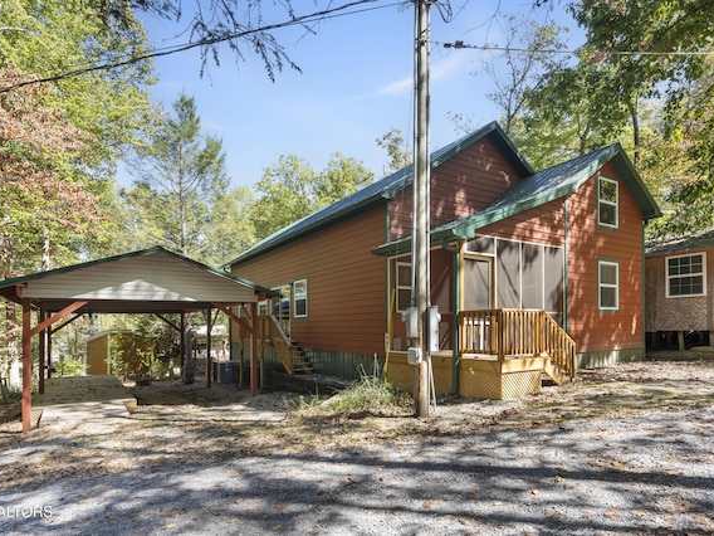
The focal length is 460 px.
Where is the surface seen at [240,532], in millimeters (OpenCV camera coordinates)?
(-972, 2209, 3778)

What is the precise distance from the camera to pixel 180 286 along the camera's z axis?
10.3 meters

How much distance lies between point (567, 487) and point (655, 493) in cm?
69

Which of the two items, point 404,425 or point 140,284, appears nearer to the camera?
point 404,425

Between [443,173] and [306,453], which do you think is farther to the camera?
[443,173]

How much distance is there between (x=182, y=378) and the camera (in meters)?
17.8

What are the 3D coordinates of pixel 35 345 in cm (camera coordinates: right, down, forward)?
(-1624, 391, 2257)

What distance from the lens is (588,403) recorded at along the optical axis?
7601mm

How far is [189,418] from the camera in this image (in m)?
9.50

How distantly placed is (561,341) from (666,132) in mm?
7543

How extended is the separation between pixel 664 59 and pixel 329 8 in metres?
9.68

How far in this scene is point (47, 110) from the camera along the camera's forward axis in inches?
436

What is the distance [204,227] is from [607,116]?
2318 cm

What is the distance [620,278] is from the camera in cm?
1320

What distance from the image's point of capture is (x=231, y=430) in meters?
7.80

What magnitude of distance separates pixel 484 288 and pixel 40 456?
9.19 m

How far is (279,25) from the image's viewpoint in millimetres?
4230

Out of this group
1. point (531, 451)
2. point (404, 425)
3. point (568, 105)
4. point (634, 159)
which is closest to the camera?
point (531, 451)

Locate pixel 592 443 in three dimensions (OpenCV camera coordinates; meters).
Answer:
(2.77, 2.06, 5.46)

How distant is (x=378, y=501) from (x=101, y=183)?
21546mm

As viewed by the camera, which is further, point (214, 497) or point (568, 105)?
point (568, 105)

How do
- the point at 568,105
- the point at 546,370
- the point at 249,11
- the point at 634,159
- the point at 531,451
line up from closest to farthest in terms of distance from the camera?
the point at 249,11, the point at 531,451, the point at 546,370, the point at 568,105, the point at 634,159

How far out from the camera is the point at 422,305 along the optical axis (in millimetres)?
7368
